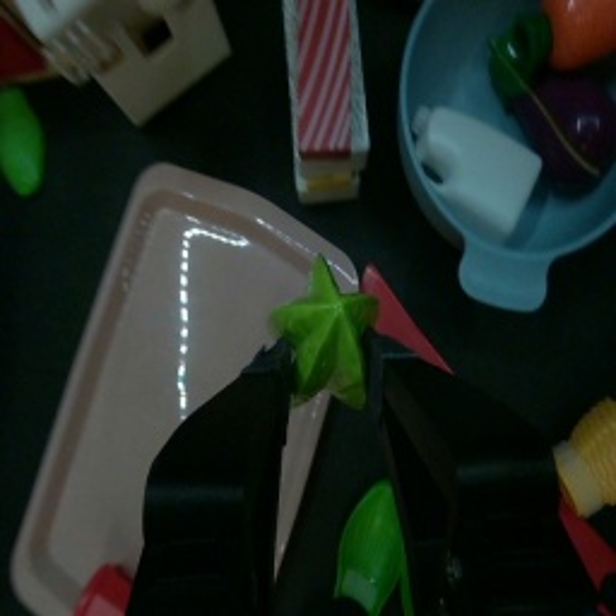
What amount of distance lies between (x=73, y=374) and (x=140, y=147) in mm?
126

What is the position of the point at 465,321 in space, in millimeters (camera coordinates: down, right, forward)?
(7, 97, 235)

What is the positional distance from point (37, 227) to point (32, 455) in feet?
0.399

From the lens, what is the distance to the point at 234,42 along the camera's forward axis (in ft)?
0.876

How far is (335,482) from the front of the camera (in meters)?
0.236

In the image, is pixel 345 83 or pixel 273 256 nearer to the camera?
pixel 345 83

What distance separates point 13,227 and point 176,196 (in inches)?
5.07

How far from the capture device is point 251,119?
0.856 ft

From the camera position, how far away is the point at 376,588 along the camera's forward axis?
209mm

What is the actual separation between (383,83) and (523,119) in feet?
0.291

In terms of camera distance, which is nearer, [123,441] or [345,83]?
[345,83]

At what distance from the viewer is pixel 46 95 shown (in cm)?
27.9

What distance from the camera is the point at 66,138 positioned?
0.275 metres

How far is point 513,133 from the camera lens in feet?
0.756

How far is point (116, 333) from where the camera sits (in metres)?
0.259

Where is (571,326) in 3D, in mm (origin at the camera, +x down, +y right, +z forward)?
(9, 160, 228)

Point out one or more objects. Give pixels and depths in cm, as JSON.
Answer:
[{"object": "pink tray", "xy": [193, 362], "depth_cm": 25.3}, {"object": "blue bowl", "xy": [506, 277], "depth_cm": 18.0}]
